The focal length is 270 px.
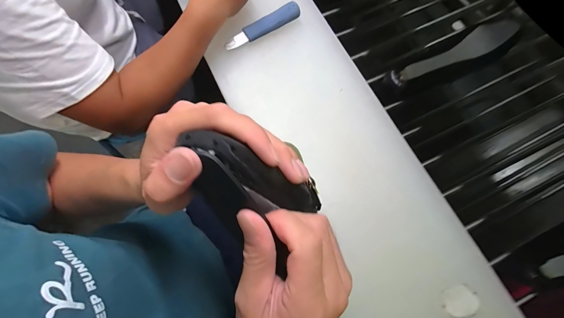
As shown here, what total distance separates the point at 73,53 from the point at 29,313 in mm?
303

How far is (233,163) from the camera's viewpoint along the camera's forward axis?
177 mm

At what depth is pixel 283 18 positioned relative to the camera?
503 mm

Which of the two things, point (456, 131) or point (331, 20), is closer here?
point (456, 131)

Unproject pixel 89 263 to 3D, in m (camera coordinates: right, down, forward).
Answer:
(-0.176, 0.095, 0.246)

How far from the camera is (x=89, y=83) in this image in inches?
14.40

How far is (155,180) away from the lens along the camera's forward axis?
0.165 meters

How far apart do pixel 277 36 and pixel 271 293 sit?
17.95 inches

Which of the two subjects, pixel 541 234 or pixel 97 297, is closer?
pixel 97 297

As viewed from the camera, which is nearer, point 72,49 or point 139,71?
point 72,49

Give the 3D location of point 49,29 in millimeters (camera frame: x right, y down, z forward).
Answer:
(-272, -152, 316)

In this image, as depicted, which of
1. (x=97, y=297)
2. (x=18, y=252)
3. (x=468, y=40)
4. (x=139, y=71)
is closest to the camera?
(x=18, y=252)

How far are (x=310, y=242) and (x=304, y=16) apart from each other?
48.5 centimetres

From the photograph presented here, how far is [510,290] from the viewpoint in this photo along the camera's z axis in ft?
1.418

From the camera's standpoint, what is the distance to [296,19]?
0.518 metres

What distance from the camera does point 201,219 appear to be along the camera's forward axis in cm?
52.8

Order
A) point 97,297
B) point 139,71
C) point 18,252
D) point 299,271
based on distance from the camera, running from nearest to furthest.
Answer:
1. point 299,271
2. point 18,252
3. point 97,297
4. point 139,71

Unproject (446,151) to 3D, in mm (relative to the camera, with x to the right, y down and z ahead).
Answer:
(306, -14, 502)

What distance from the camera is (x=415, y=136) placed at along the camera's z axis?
517 mm

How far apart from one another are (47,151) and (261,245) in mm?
268

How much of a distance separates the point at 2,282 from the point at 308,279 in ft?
0.659

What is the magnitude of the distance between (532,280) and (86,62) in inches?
28.42

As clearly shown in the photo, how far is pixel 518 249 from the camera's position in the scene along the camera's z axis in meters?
0.448
